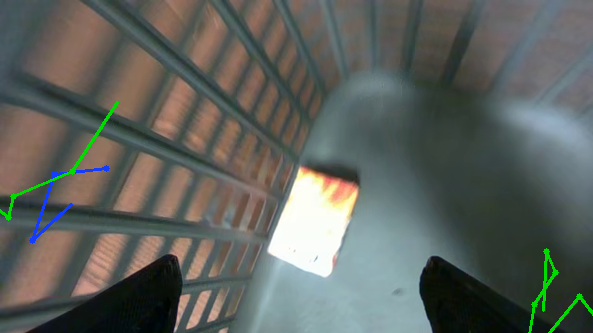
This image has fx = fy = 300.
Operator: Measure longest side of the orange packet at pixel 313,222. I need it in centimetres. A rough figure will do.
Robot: 7 cm
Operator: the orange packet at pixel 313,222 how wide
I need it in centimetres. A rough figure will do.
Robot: 5 cm
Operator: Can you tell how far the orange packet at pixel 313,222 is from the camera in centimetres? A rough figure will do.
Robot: 24 cm
